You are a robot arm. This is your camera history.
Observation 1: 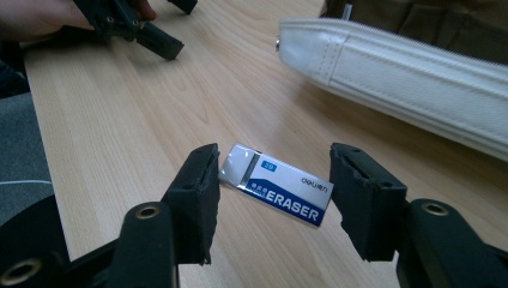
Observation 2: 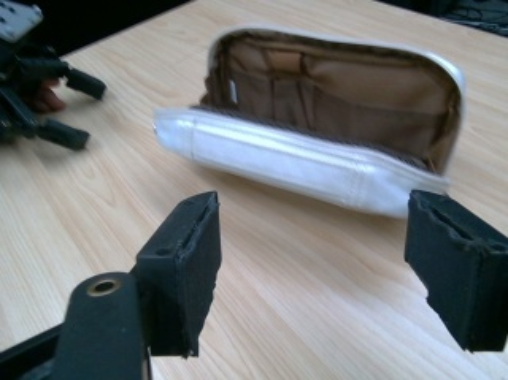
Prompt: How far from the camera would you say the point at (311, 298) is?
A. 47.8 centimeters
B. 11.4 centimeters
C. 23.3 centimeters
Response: C

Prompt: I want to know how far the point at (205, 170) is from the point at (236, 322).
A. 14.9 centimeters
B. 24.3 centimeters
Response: A

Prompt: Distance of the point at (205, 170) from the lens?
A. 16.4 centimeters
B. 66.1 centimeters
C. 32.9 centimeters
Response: C

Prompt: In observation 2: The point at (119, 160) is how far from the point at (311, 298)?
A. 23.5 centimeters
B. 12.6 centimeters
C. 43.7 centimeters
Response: A

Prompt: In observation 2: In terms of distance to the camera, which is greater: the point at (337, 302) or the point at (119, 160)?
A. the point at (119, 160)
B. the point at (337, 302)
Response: A

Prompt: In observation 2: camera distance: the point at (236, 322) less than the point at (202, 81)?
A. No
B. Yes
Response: B

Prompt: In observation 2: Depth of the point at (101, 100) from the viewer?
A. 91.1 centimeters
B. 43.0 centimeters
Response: B

